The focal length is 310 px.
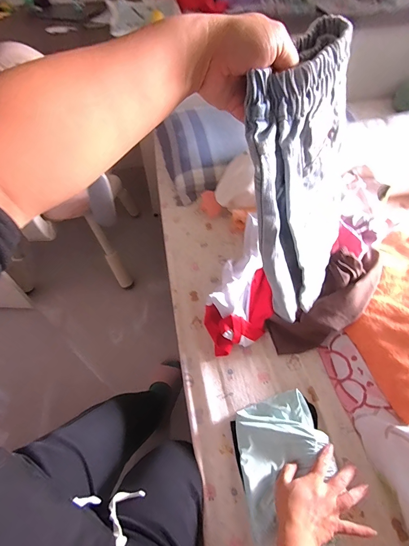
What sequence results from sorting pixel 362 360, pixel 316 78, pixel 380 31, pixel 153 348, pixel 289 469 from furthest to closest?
pixel 153 348 > pixel 380 31 > pixel 362 360 > pixel 289 469 > pixel 316 78

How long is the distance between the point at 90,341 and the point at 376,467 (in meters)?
1.476

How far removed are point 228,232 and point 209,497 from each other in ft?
1.939

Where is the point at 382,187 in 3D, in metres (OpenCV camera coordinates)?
(0.453, -0.217, 0.782)

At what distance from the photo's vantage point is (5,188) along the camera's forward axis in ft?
0.688

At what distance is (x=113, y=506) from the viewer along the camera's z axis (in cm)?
46.7

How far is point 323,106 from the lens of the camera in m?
0.303

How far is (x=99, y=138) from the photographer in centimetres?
23.0

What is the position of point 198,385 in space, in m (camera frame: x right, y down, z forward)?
(-0.012, 0.231, 0.631)

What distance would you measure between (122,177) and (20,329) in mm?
882

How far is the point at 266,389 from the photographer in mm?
616

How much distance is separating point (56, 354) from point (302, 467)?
147.2cm

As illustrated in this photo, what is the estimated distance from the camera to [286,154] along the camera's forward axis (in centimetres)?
29.6

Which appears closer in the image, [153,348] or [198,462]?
[198,462]

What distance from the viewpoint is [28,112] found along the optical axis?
0.195 m

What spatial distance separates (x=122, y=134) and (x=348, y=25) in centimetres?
23.1

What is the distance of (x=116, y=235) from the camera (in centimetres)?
151.6

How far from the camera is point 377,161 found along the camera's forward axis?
2.778ft

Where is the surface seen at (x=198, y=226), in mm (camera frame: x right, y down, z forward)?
(-16, -129, 867)

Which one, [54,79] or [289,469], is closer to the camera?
[54,79]

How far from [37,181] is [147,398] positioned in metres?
0.961

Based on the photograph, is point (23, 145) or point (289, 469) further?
point (289, 469)

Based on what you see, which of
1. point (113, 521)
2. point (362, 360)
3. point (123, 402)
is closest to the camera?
point (113, 521)
